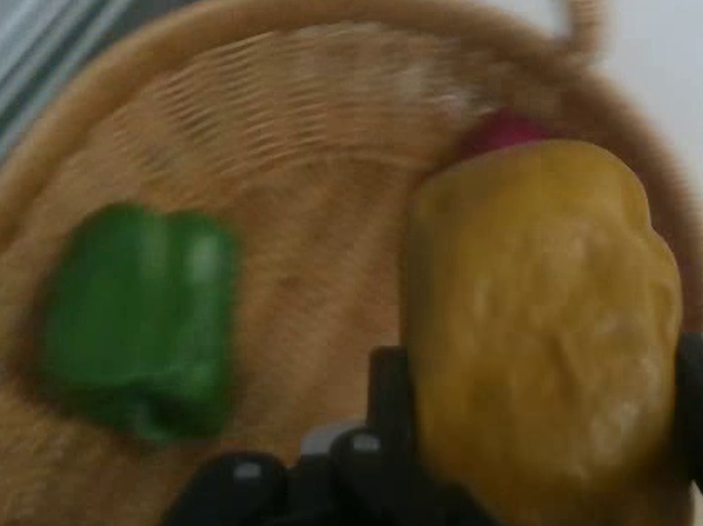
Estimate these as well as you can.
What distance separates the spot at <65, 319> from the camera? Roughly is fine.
35 centimetres
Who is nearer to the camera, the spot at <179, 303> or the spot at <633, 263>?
the spot at <633, 263>
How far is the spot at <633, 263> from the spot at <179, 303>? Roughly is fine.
22 centimetres
